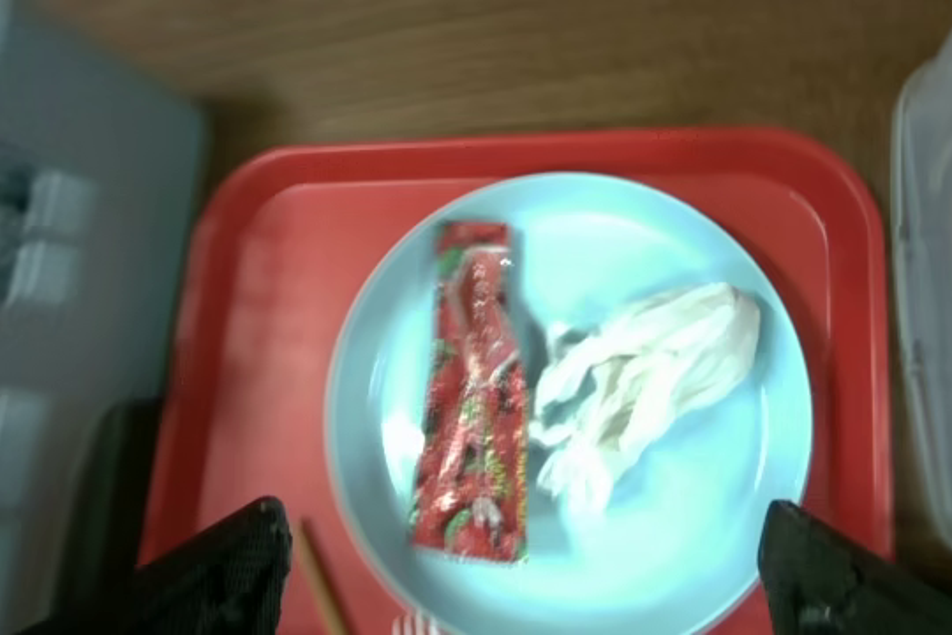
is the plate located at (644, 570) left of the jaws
no
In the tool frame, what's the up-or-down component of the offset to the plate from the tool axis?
104mm down
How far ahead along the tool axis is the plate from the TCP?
84mm
